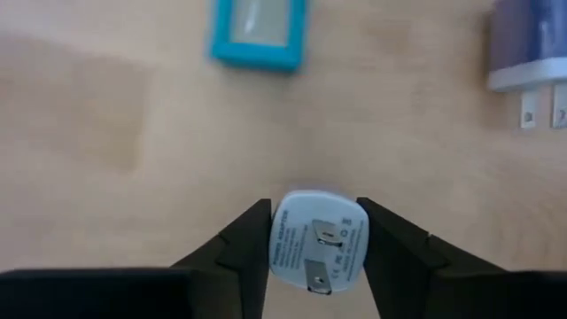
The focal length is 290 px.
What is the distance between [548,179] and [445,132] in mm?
55

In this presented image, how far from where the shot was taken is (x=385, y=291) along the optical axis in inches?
3.09

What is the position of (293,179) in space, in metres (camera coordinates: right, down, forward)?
(0.004, 0.008, 0.132)

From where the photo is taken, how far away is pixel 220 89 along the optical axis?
0.415ft

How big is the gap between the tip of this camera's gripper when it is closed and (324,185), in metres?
0.025

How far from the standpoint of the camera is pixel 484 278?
4.5cm

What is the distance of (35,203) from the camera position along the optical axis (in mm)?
131

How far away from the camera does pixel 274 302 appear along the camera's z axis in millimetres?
138

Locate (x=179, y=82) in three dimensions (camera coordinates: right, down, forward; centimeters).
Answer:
(-4.7, -3.5, 12.6)

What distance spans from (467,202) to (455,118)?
0.040m

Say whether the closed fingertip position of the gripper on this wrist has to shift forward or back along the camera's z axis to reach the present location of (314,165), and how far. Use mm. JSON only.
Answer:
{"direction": "forward", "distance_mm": 22}

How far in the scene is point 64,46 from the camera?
12.3cm

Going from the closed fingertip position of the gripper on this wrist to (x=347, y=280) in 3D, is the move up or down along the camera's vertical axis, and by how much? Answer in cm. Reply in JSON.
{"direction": "down", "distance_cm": 2.0}

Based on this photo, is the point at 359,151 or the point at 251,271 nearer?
the point at 251,271

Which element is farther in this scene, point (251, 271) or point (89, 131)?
point (89, 131)

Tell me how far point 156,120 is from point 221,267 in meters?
0.092

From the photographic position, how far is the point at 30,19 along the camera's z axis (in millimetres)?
122

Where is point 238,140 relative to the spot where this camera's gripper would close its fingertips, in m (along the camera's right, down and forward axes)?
(-0.031, -0.028, 0.020)

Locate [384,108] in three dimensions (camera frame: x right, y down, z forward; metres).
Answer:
(0.045, -0.024, 0.129)

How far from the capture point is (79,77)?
12.5 centimetres

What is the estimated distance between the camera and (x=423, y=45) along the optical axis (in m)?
0.126

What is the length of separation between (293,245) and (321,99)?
0.218 ft

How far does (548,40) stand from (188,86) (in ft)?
0.452
